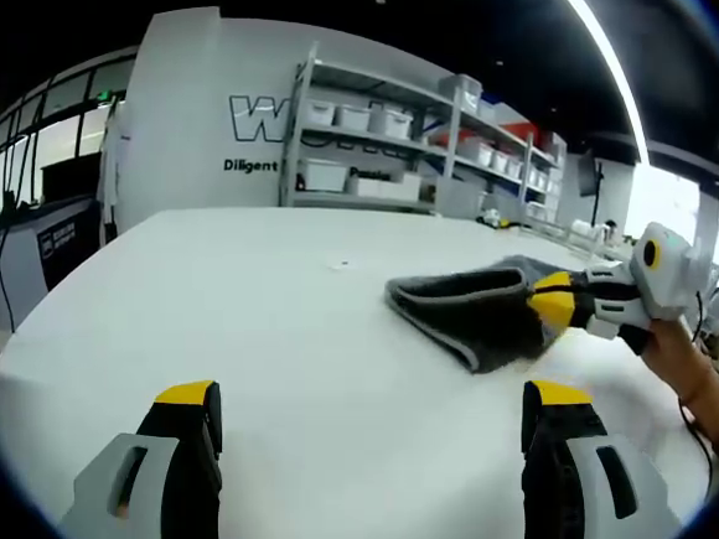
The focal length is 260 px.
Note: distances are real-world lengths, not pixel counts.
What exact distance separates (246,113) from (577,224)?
263.6 cm

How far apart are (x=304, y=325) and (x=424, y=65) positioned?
11.391 feet

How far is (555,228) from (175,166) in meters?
2.829

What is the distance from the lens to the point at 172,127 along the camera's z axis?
1.658m

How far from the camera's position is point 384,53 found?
2228 millimetres

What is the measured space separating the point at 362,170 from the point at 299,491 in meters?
2.851

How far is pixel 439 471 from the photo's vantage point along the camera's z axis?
0.108 m

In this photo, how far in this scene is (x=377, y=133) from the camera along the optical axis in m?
2.083

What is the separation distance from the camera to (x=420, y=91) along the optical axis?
2.009m

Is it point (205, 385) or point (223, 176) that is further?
point (223, 176)

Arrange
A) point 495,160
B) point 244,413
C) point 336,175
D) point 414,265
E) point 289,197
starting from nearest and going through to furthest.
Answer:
point 244,413, point 414,265, point 289,197, point 336,175, point 495,160

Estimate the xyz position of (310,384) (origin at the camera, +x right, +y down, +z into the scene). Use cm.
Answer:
(-3.4, 7.9, 16.7)

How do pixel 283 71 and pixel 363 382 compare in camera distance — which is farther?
pixel 283 71

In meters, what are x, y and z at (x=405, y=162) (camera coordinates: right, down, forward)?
(0.534, -1.245, 2.867)

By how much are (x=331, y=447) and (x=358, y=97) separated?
2.940 m

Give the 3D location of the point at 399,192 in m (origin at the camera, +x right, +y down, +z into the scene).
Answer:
(0.392, -0.756, 2.494)

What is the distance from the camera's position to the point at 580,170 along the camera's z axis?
5.474ft

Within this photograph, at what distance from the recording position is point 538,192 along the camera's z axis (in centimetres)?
372.3

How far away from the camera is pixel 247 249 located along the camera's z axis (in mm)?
424

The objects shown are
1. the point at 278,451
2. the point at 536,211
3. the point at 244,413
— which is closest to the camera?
the point at 278,451

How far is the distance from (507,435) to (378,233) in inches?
22.38

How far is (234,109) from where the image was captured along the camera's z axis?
1.918m

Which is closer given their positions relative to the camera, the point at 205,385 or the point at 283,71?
the point at 205,385
